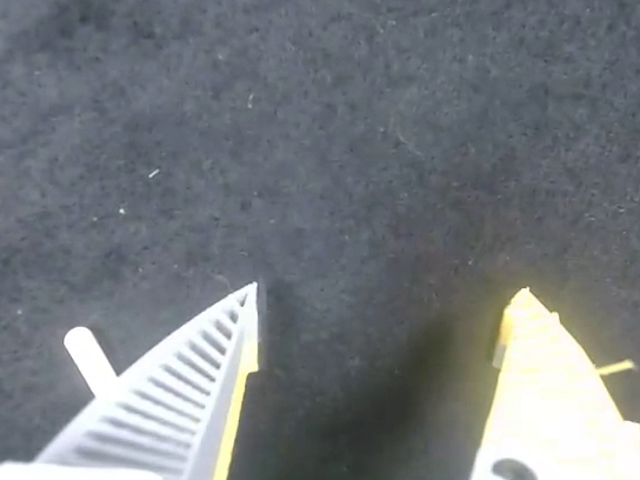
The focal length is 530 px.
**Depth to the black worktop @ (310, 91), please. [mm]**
Depth: 135 millimeters.

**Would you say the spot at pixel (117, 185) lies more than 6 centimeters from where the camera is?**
Yep.

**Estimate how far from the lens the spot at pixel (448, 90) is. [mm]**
It's roughly 143 millimeters from the lens.

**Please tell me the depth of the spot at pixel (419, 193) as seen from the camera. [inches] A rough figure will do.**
Maybe 6 inches.

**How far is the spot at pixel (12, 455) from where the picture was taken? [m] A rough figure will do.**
0.13 meters from the camera.

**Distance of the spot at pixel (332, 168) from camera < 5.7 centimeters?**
Nope.

